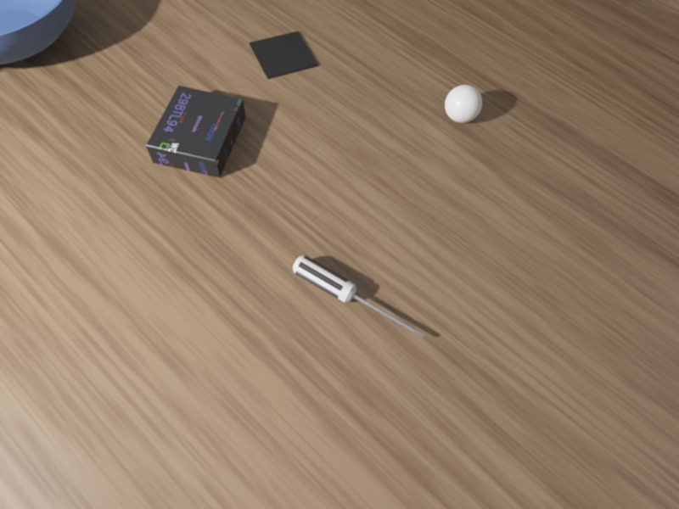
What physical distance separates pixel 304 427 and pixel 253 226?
19.3 cm

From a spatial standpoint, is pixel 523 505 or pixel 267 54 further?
pixel 267 54

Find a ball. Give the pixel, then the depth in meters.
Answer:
(463, 103), 0.520 meters

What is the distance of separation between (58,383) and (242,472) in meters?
0.164

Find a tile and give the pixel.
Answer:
[283, 54]

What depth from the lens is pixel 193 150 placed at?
0.472 meters

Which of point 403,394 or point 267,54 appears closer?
point 403,394

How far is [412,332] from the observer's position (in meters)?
0.419

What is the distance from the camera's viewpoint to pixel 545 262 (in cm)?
47.3

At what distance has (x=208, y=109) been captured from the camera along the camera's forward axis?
1.635 ft

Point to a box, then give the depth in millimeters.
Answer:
[197,131], 484 millimeters

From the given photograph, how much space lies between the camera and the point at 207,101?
0.504 meters

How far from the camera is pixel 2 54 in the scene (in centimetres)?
49.7

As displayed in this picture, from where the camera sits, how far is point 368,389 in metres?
0.403

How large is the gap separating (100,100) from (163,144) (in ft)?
0.402

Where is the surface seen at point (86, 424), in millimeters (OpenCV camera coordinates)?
(-195, 131, 376)

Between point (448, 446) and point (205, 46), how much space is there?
0.511 metres

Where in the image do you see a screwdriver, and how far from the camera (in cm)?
[336, 285], 42.5 cm

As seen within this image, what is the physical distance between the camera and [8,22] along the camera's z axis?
57.2cm

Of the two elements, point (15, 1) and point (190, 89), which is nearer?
point (190, 89)

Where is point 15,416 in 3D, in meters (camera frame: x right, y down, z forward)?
(-0.249, 0.125, 0.375)
